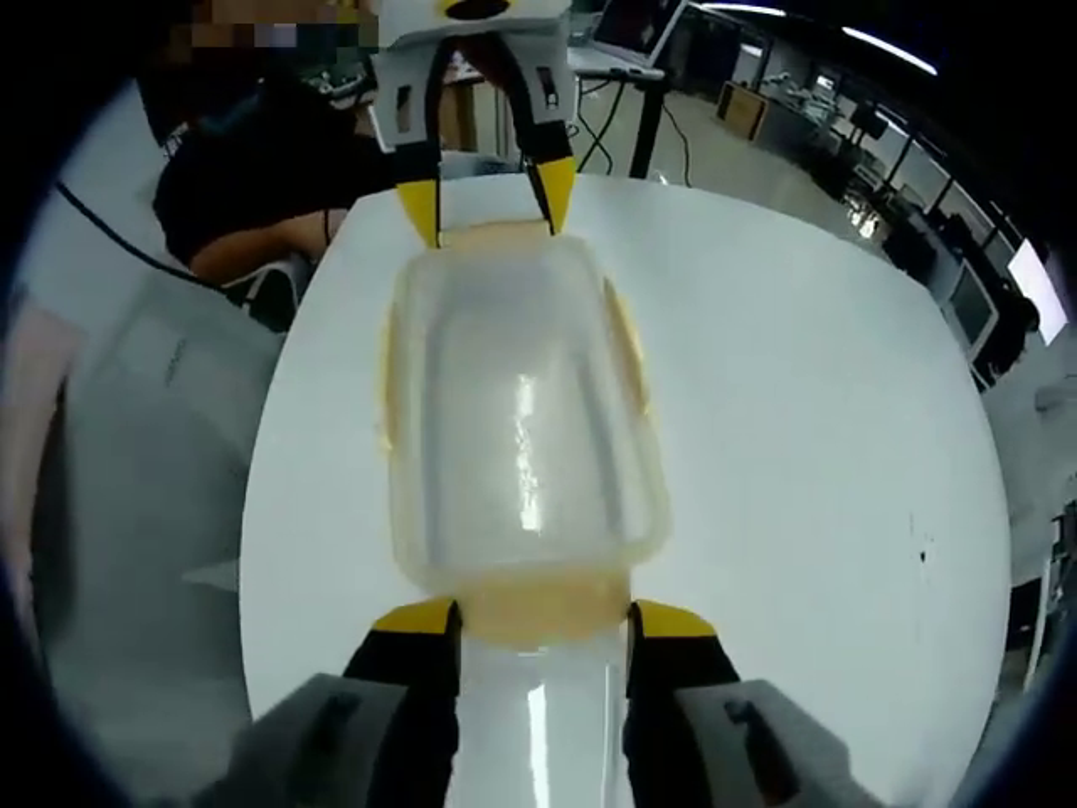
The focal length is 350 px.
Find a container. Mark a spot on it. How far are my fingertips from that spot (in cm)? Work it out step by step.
Where the fingertips would meet: at (570, 574), depth ~ 12.8 cm
Container: at (522, 430), depth ~ 19.0 cm
Forward = object depth - fingertip depth = 19.0 - 12.8 = 6.2 cm
Right of the fingertips ~ -2.1 cm
Down from the fingertips ~ -5.5 cm
Distance = sqrt(forward**2 + right**2 + down**2) = sqrt(6.2**2 + (-2.1)**2 + (-5.5)**2) = 8.5 cm
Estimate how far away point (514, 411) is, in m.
0.193
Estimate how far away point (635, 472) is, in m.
0.204
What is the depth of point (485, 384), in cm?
19.7
